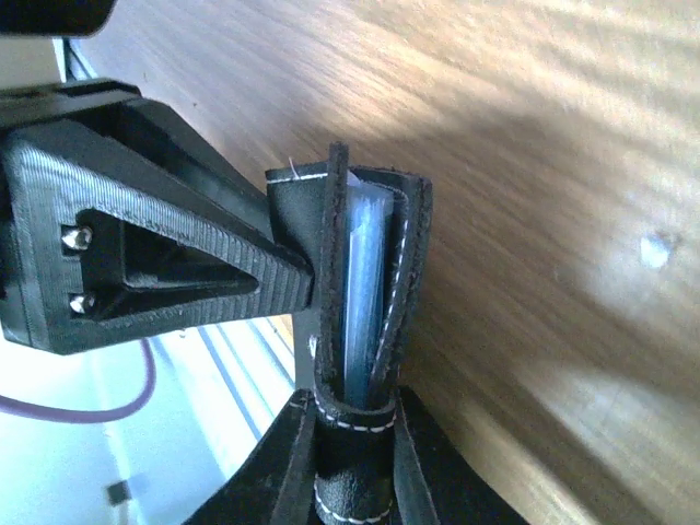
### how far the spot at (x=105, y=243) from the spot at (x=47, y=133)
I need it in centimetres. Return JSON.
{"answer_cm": 3.2}

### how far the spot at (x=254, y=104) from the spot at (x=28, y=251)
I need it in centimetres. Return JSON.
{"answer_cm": 10.1}

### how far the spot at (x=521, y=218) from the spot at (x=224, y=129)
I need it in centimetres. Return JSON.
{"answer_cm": 15.4}

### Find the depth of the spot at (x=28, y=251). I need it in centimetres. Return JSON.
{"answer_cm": 10.7}

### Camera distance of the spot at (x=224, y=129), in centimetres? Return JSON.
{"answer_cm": 19.9}

